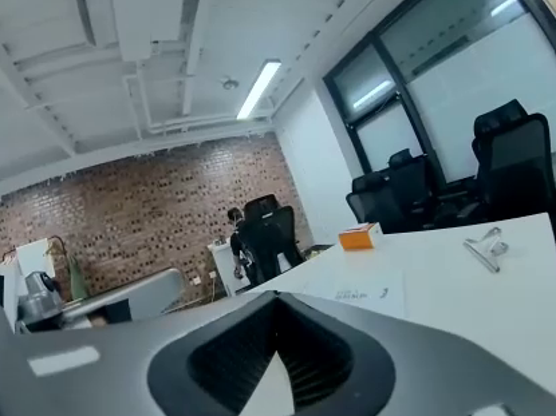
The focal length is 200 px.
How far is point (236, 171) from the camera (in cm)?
331.2
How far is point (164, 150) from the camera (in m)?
2.856
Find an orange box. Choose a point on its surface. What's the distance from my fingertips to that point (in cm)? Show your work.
Where the fingertips would meet: pixel (266, 286), depth ~ 10.7 cm
Orange box: pixel (363, 237), depth ~ 71.2 cm
Ahead = object depth - fingertip depth = 71.2 - 10.7 = 60.5 cm
Right of the fingertips ~ 32.3 cm
Down from the fingertips ~ 11.9 cm
Straight-line distance = sqrt(ahead**2 + right**2 + down**2) = sqrt(60.5**2 + 32.3**2 + 11.9**2) = 69.6 cm
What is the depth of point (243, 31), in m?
1.823
